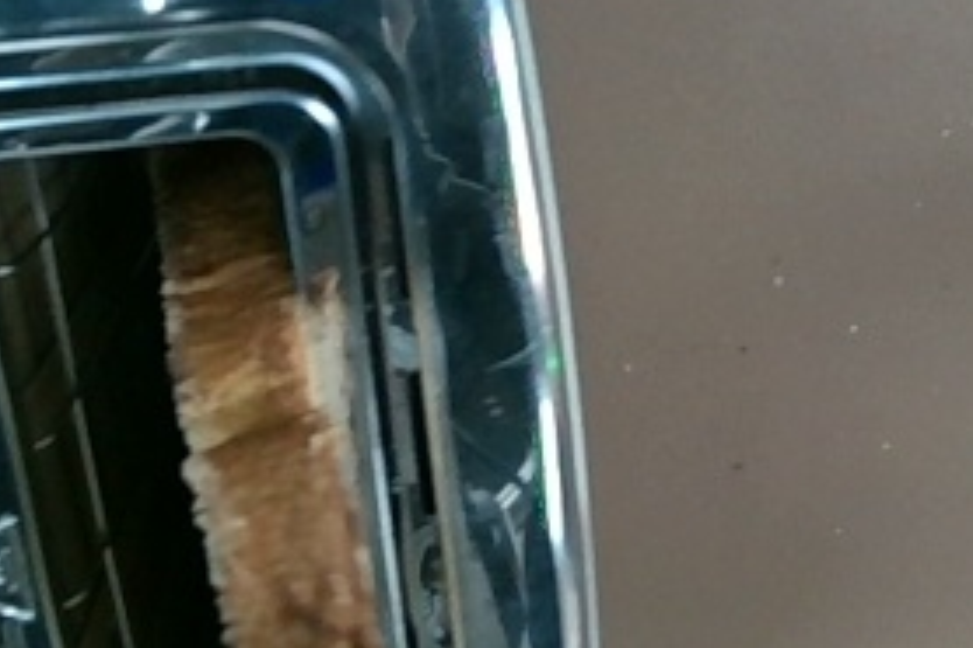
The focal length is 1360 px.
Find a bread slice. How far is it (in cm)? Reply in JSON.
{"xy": [260, 352], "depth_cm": 15.9}
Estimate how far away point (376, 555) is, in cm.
16.9
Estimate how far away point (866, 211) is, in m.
0.371
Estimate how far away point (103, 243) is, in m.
0.190
